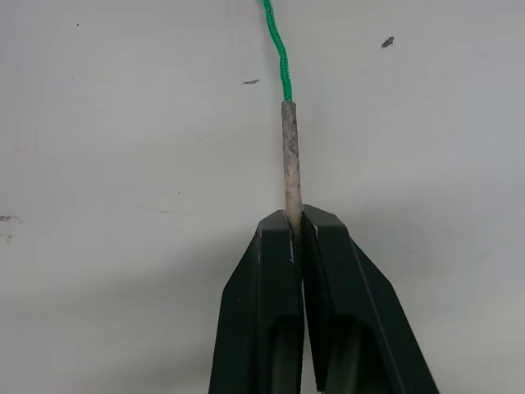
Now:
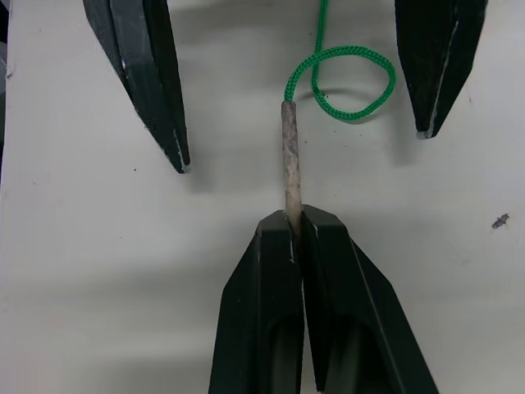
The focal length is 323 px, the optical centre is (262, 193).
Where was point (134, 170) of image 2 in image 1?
[78, 25]
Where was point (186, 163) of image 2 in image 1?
moved
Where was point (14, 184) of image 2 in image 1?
out of view
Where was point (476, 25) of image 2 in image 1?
out of view
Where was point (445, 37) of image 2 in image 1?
out of view
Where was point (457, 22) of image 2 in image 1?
moved
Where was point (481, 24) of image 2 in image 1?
out of view
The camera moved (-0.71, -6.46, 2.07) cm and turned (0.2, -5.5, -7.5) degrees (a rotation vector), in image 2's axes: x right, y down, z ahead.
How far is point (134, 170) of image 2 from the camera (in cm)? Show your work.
Match in image 1: (78, 25)
Lens distortion: small
Without the rotation = (78, 25) rotated by (-0.2, 5.5, 7.5) degrees = (139, 14)
Parallax in y = 14 - 170 = -156 px
Pixels from centre = 14 - 193 = -179 px
Depth = (focal length * move down - pixels from centre * move ahead) / parallax = (323 * (-6.46) - (-179) * 2.07) / (-156) = (-2086.58 - (-370.53)) / (-156) = -1716.05 / (-156) = 11.0 cm
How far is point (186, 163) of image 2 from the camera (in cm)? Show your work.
Match in image 1: it moved, so can't triangulate
Estimated depth ~ 8.9 cm
